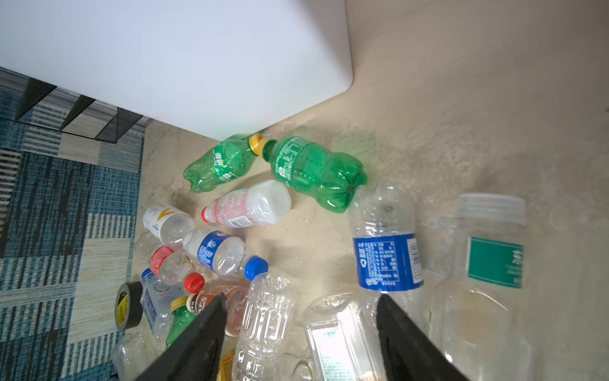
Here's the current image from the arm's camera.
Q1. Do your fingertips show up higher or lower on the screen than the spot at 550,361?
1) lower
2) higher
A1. 2

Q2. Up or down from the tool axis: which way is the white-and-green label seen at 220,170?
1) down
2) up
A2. 1

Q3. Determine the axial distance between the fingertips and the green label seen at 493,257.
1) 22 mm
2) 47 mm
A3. 2

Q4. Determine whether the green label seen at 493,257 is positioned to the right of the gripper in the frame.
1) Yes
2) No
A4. 1

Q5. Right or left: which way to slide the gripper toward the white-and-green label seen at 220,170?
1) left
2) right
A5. 1

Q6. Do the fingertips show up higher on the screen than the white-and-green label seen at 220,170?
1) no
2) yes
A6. 1

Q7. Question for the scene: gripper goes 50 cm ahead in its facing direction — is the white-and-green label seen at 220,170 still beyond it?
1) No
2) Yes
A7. 1

